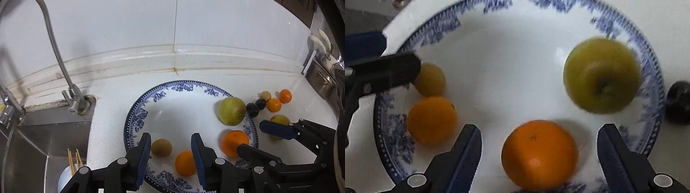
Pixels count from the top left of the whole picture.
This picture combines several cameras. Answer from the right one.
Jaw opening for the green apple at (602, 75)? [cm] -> 4.8 cm
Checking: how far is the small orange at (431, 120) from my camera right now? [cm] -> 15.5 cm
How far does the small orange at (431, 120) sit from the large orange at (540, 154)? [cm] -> 7.8 cm
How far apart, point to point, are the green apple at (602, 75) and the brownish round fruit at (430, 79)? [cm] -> 12.3 cm
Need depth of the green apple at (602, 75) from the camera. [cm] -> 14.8 cm
